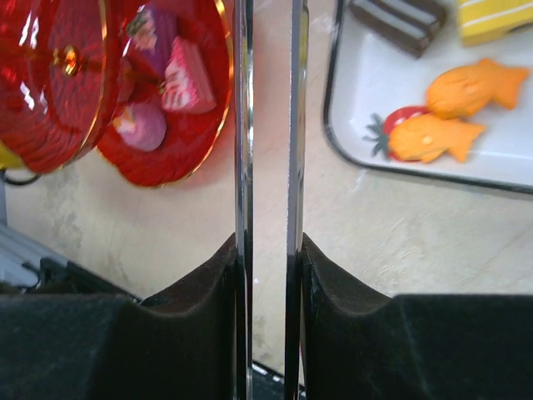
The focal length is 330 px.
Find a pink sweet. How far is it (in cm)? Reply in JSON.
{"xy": [187, 93], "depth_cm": 31.8}
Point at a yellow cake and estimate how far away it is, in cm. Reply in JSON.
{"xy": [485, 20], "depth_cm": 20.3}
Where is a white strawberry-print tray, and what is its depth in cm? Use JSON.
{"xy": [375, 79], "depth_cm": 26.5}
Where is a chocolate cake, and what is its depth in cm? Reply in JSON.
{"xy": [410, 24], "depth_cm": 22.4}
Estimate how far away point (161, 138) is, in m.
0.385
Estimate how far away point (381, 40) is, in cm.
25.8
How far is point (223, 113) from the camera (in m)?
0.337
